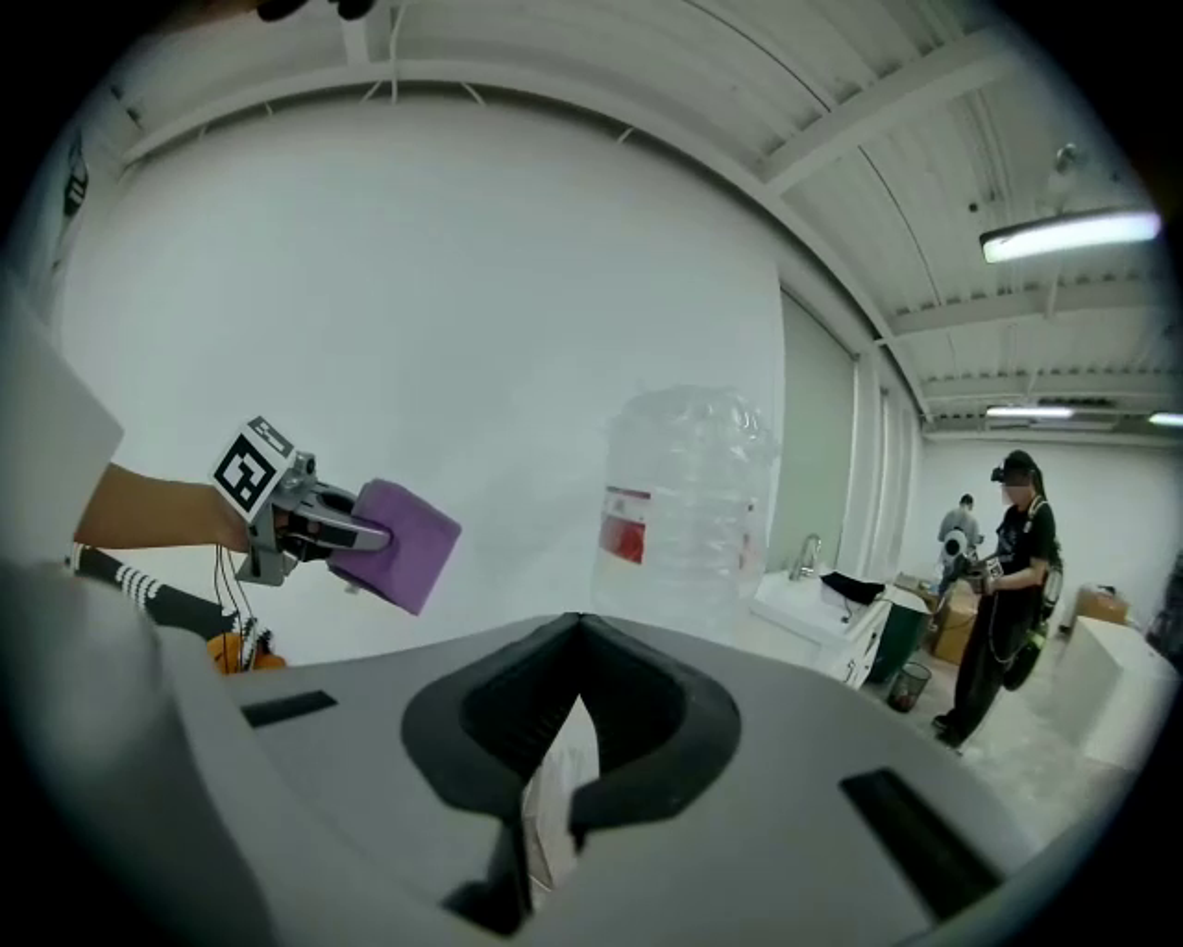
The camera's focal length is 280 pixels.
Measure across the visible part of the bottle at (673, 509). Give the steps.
Physical span ~ 23.6 cm
Opposite edges: (603, 501), (766, 521)
Apparent span = sqrt((766 - 603)**2 + (521 - 501)**2) = 164 px
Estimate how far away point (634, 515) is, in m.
0.370
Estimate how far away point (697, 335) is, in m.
0.907
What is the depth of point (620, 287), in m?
0.796
